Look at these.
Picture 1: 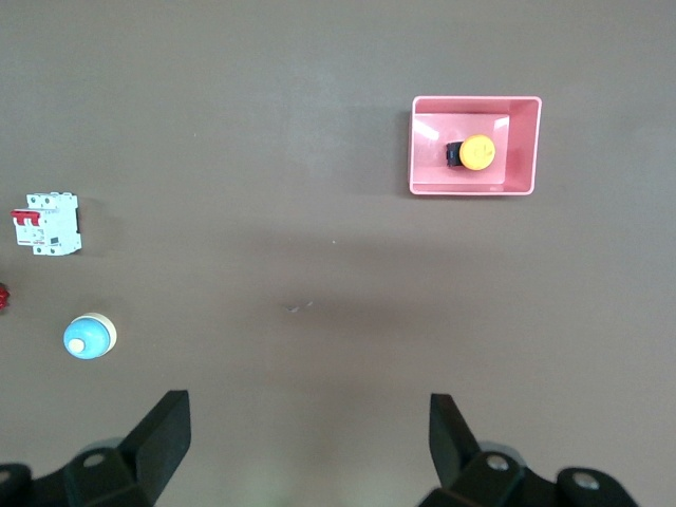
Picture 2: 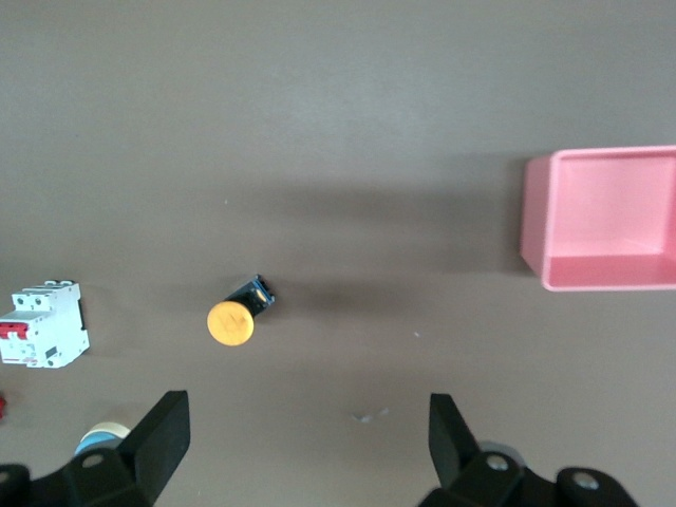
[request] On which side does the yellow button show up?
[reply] left
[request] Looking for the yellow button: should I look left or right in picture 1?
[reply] right
